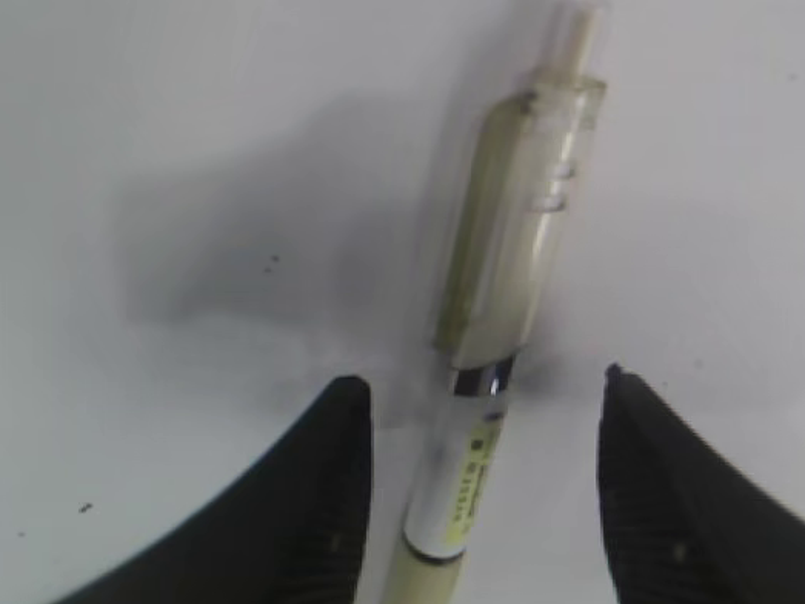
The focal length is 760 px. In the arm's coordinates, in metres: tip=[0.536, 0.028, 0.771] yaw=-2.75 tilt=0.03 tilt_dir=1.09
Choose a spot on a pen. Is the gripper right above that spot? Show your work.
Pen: pixel (496, 333)
Going straight down, the gripper lands at: (485, 427)
Gap right in the picture ≈ 0.001 m
Gap up in the picture ≈ 0.016 m
Picture right, in the arm's axes = (cos(yaw), sin(yaw)) = (cos(-2.75), sin(-2.75)) = (-0.924, -0.382)
Picture up, in the arm's axes = (-sin(yaw), cos(yaw)) = (0.382, -0.924)
Move = gap right × picture right + gap up × picture up = 0.001 × (-0.924, -0.382) + 0.016 × (0.382, -0.924) = (0.005, -0.015) m
New position = tip + move = (0.536, 0.028) + (0.005, -0.015) = (0.541, 0.013) m
Distance to move = √(0.005² + (-0.015)²) = 0.016 m
Lined up (within 0.02 m)? 0.016 < 0.02, so yes
